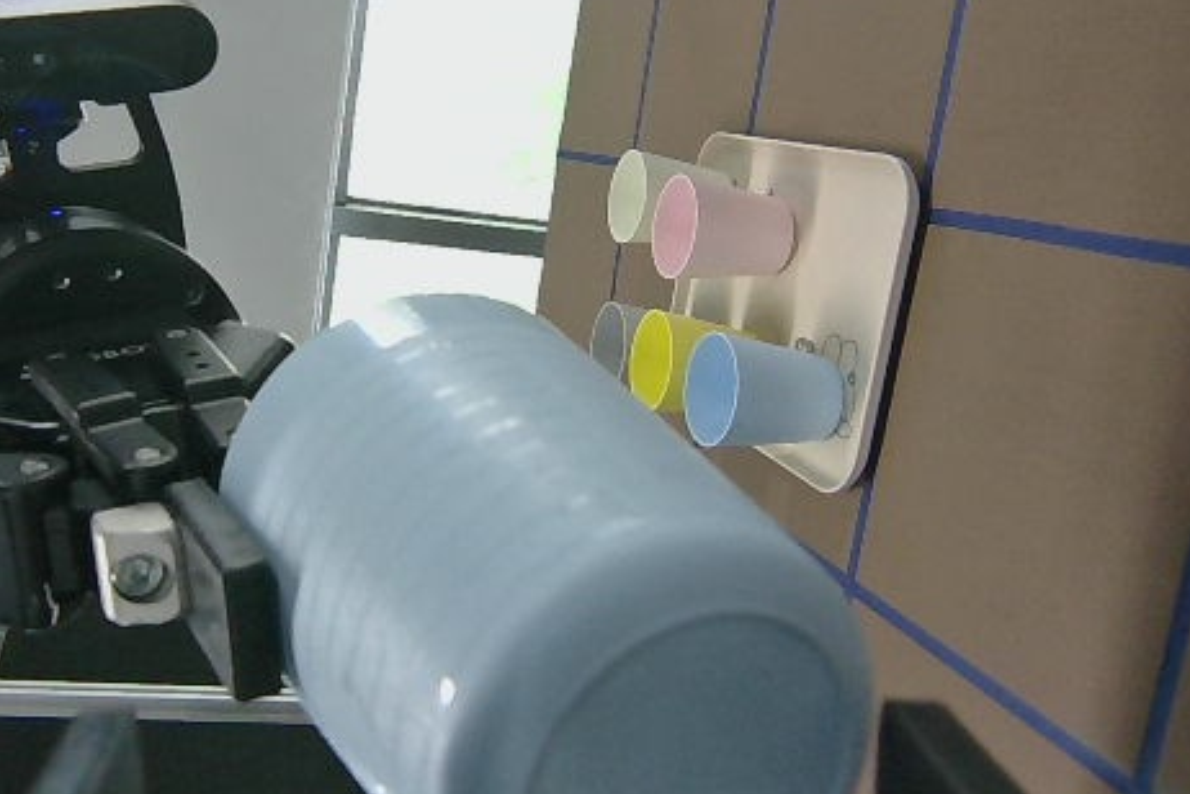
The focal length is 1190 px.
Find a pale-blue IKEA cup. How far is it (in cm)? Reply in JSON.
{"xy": [753, 390], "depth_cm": 75.3}
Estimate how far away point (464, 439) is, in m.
0.158
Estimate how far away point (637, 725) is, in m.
0.132
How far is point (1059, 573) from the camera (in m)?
0.587
